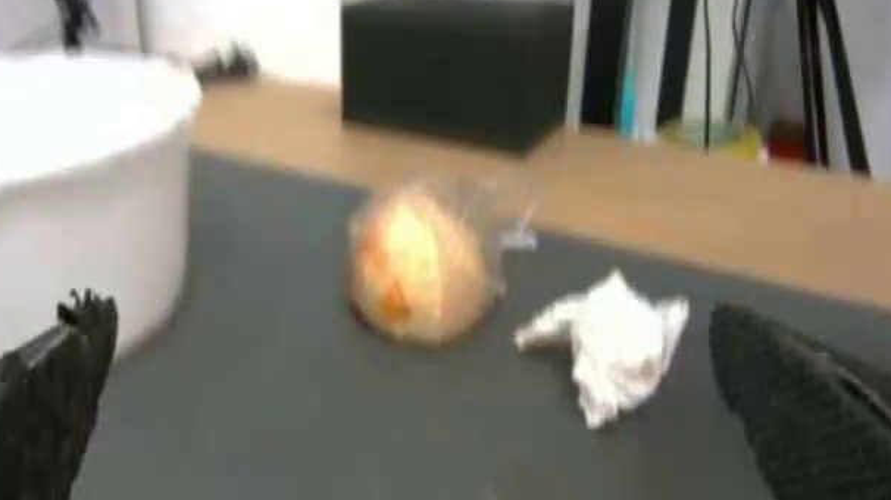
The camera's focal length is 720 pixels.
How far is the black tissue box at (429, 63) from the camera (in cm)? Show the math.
Actual size: about 22.8 cm
Edge pixels: (342, 55), (568, 78)
Apparent size = sqrt((568 - 342)^2 + (78 - 55)^2) = 227 px
Depth = focal length * actual size / apparent size = 720 * 22.8 / 227 = 72.3 cm
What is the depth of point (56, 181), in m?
0.319
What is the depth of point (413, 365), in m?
0.357
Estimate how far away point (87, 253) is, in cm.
34.6
